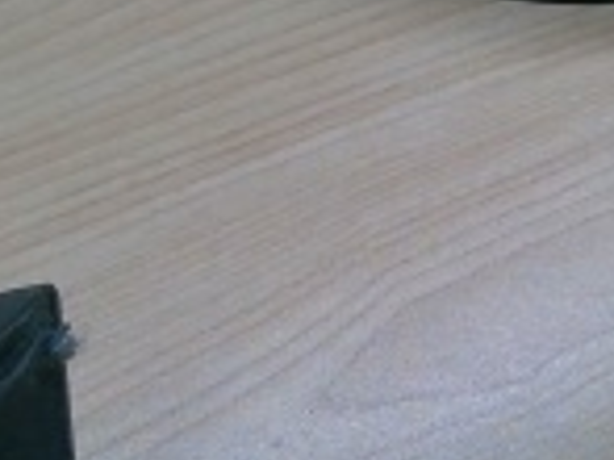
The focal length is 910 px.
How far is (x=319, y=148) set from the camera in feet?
0.606

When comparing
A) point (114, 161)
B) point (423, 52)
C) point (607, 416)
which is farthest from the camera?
point (423, 52)

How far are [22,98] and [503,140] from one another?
0.100 m

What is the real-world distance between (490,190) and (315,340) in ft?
0.163

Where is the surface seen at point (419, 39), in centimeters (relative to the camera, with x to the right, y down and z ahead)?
(2.6, -4.3, 20.9)

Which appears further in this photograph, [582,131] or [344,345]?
[582,131]

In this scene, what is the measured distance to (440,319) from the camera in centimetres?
15.8

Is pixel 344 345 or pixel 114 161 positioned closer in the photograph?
pixel 344 345

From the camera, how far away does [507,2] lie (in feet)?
0.716

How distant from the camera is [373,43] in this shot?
20.7 cm

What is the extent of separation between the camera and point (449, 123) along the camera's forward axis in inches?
7.49

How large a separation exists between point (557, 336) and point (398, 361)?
0.093 feet

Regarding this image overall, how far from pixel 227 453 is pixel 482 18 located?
12.3cm

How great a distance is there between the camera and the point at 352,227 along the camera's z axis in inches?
6.73

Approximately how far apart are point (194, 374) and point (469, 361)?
0.152ft

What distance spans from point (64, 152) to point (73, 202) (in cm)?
1.4

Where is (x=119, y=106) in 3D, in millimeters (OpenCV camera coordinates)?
(-39, -25, 192)

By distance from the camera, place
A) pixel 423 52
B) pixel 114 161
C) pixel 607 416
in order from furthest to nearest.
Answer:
pixel 423 52, pixel 114 161, pixel 607 416

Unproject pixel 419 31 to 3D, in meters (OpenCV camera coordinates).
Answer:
(0.026, -0.045, 0.210)

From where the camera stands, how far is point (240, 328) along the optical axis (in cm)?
15.6

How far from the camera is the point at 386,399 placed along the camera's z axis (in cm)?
14.7

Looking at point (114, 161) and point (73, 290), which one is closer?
point (73, 290)

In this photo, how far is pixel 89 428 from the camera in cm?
14.3
